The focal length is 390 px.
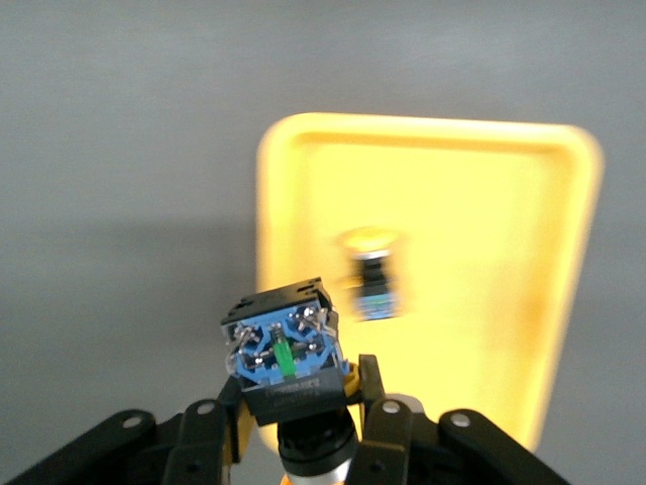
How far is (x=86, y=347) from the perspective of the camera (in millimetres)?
404

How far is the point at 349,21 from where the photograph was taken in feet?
1.025

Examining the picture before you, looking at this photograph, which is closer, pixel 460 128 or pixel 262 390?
pixel 262 390

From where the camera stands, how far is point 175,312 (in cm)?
38.9

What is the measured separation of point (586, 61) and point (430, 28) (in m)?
0.130

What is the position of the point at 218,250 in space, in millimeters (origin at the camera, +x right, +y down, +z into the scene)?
(-101, 6, 370)

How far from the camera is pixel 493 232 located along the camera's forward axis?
355 millimetres

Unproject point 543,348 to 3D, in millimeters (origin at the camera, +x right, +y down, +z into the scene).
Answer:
(201, 96, 357)

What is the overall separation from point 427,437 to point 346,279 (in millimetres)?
263

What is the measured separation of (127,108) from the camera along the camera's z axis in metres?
0.337

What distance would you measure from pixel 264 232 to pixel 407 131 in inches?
5.68

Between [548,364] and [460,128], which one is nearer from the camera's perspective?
[460,128]

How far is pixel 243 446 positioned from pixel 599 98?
0.370 metres

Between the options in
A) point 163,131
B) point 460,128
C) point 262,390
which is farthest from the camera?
point 163,131

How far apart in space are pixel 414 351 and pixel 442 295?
6.5 centimetres

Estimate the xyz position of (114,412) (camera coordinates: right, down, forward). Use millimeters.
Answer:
(-232, 186, 426)

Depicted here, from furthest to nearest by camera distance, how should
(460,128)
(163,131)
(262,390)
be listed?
(163,131) > (460,128) > (262,390)

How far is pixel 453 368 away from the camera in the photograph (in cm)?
39.5

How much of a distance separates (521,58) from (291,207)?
0.227m

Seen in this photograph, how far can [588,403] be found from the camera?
40.2cm

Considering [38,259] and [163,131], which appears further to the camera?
[38,259]

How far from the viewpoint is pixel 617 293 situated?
1.207ft

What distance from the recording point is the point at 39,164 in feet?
1.159
